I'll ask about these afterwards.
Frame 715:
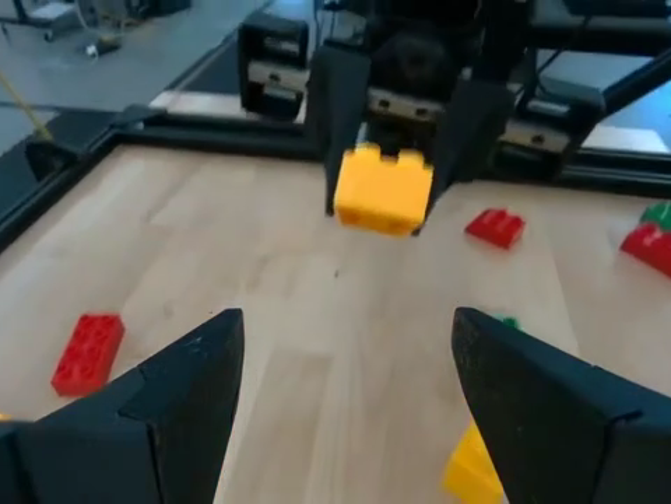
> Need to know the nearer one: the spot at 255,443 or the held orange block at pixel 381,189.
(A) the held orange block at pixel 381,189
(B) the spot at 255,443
A
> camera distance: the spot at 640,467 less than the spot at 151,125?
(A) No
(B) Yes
B
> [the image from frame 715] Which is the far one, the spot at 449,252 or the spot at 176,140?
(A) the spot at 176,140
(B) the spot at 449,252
A
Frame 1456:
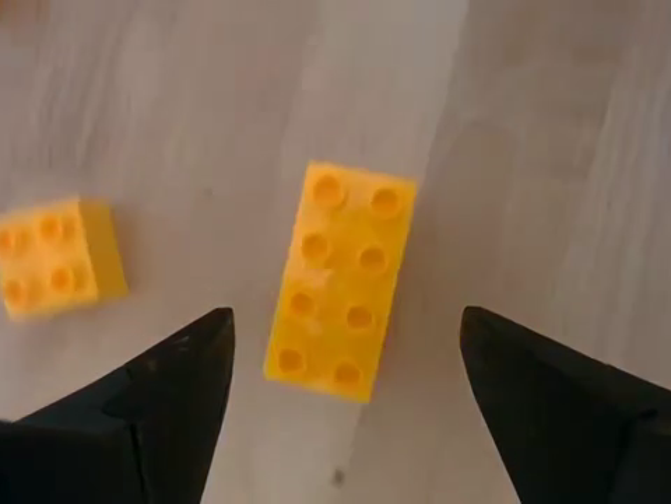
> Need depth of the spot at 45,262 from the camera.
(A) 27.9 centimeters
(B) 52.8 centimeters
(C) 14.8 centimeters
C
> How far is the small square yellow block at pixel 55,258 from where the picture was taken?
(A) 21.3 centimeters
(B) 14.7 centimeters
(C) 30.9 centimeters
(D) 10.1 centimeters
B
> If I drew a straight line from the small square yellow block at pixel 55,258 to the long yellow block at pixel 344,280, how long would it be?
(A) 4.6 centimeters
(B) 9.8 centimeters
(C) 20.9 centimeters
B
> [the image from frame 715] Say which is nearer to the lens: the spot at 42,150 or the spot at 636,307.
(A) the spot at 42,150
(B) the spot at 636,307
B
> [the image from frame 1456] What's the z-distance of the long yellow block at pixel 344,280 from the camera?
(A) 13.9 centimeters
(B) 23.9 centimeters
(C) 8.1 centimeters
A
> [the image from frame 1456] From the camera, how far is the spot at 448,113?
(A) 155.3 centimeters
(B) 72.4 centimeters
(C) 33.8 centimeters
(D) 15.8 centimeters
D
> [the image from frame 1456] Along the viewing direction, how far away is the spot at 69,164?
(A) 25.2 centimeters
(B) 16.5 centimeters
B
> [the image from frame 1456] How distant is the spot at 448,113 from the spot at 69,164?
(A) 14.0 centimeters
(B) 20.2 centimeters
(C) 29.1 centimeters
A
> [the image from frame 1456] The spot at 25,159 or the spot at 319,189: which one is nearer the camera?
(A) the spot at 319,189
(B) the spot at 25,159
A
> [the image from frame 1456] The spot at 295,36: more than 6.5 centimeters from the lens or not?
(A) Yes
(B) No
A
